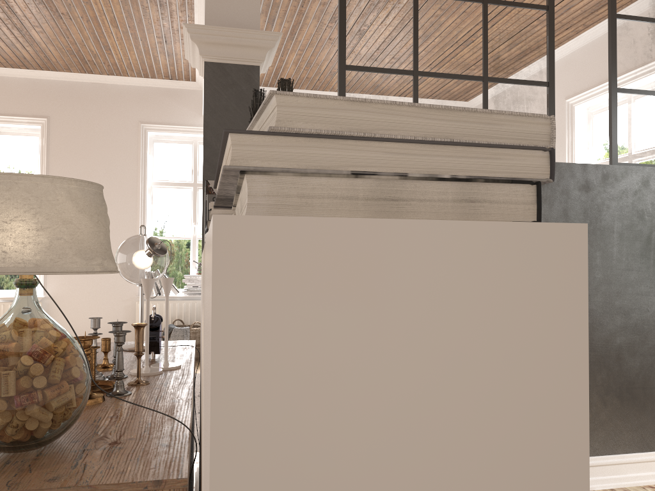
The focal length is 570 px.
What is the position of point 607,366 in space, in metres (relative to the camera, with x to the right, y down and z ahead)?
(1.33, 0.58, 2.70)

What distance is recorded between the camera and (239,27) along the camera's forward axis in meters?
2.36

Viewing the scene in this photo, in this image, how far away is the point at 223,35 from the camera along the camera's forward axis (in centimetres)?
228

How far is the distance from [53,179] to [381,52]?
6.64ft

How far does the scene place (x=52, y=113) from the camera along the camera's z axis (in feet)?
20.2

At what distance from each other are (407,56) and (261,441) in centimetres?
256

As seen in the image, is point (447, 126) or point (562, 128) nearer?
point (447, 126)

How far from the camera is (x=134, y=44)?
5.33 meters

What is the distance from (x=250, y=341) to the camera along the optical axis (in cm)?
30

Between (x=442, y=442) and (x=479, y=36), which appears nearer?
(x=442, y=442)

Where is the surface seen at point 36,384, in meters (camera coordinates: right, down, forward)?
(-0.44, 0.21, 0.86)

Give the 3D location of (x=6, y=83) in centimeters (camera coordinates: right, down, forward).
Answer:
(-343, -173, 607)

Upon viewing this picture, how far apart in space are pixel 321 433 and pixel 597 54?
548cm

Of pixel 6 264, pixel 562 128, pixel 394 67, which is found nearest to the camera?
pixel 6 264

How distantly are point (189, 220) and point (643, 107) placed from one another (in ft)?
16.3

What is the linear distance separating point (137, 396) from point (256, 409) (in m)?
1.08

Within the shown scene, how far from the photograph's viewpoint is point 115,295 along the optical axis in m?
6.25

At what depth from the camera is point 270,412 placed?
12.0 inches

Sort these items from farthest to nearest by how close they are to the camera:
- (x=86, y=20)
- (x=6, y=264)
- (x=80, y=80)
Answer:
1. (x=80, y=80)
2. (x=86, y=20)
3. (x=6, y=264)

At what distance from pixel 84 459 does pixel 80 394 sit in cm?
10

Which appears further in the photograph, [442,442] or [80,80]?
[80,80]

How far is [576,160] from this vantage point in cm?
527

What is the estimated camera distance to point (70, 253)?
86cm
